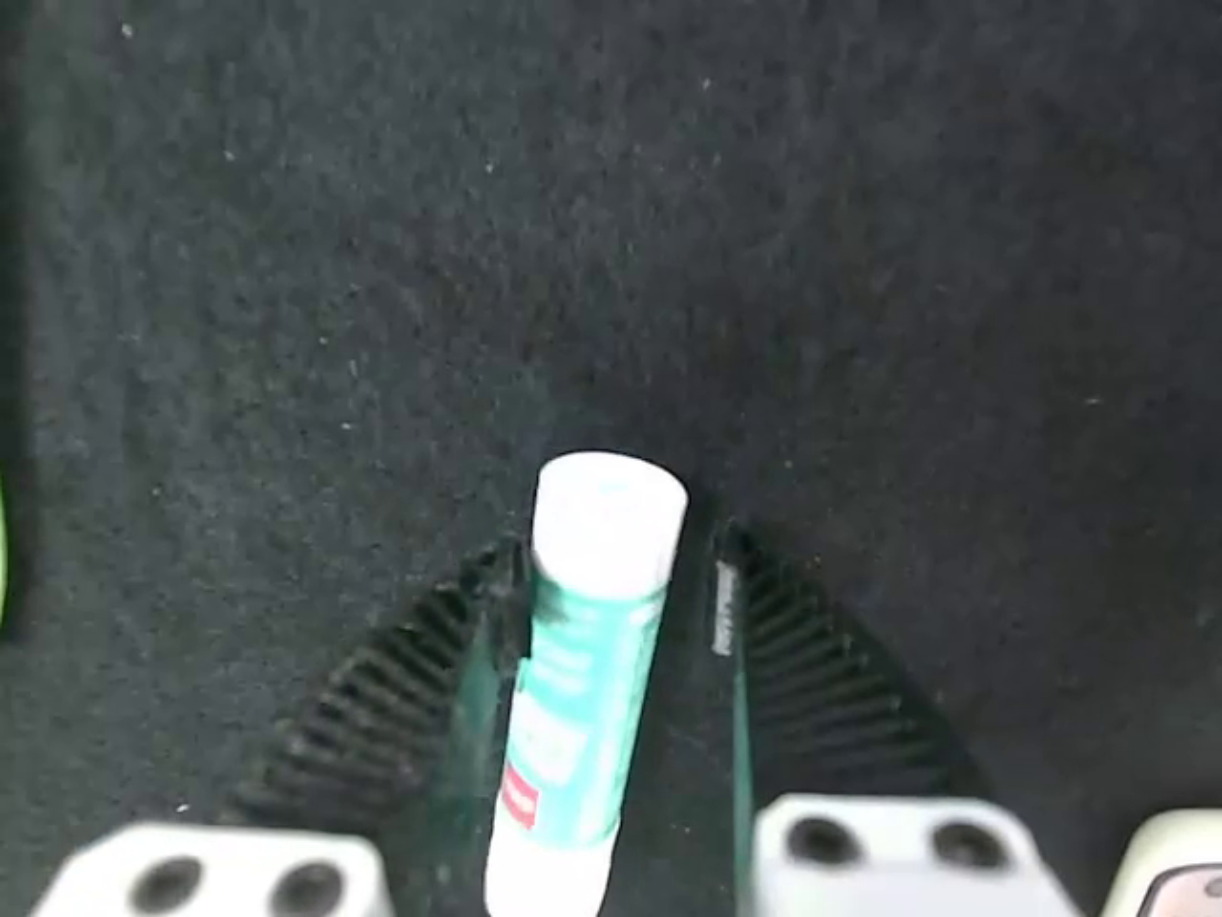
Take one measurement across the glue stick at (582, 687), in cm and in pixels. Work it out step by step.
True size ~ 1.9 cm
Edges: (516, 679), (643, 696)
Size in the image = sqrt((643 - 516)**2 + (696 - 679)**2) = 128 px
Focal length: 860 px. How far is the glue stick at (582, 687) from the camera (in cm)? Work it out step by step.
Distance = focal length * true size / size in the image = 860 * 1.9 / 128 = 12.8 cm
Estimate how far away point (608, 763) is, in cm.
13.0
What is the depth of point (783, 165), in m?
0.11
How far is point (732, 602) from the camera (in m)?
0.11
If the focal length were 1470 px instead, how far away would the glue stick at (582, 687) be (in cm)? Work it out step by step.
Distance = focal length * true size / size in the image = 1470 * 1.9 / 128 = 21.8 cm
